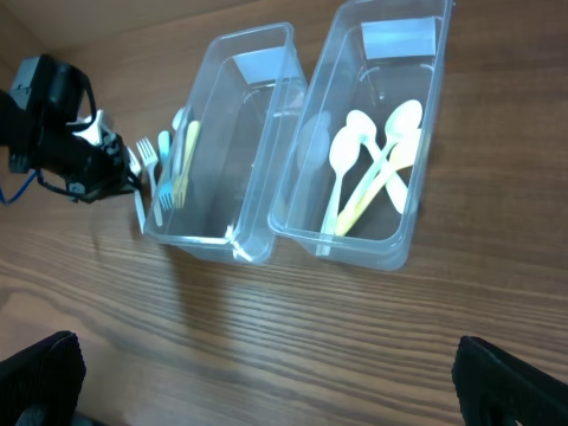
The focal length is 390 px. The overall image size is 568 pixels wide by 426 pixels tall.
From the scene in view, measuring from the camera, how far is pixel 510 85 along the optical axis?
45.6cm

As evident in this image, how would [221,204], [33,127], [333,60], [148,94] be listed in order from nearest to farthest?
[33,127], [333,60], [221,204], [148,94]

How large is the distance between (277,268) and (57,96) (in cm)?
32.6

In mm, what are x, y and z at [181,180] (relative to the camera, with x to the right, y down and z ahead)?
(-148, -47, 548)

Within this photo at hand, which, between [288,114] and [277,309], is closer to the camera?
[277,309]

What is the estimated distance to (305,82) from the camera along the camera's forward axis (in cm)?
56.1

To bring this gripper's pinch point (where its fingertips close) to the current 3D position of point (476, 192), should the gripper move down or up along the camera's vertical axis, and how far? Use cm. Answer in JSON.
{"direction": "up", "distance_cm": 5.7}

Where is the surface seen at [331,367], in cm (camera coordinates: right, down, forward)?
(4.8, 15.7, 39.1)

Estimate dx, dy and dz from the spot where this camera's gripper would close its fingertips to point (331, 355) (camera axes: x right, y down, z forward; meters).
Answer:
(0.053, 0.112, 0.301)

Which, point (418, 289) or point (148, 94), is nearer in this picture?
point (418, 289)

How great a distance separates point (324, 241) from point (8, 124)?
13.50 inches

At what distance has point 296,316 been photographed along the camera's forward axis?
1.403ft

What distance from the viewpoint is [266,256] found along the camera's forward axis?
471 mm

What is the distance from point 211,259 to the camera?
49.8cm

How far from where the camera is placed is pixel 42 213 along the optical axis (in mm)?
686

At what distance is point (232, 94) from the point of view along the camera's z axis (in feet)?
1.907

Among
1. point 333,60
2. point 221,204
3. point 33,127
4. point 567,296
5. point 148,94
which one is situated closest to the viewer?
point 567,296

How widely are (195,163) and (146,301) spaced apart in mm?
204

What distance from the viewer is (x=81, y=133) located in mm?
523

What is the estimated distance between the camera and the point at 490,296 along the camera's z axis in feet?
1.207

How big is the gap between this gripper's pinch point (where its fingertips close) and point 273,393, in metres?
0.343

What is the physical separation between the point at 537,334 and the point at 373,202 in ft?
0.648

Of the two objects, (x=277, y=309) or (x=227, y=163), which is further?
(x=227, y=163)

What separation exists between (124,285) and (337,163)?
1.120 feet

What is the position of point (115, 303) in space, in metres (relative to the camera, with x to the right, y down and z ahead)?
(-0.238, 0.128, 0.530)

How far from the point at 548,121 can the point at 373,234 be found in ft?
0.730

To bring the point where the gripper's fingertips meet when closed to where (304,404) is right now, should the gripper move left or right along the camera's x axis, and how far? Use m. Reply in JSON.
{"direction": "right", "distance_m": 0.025}
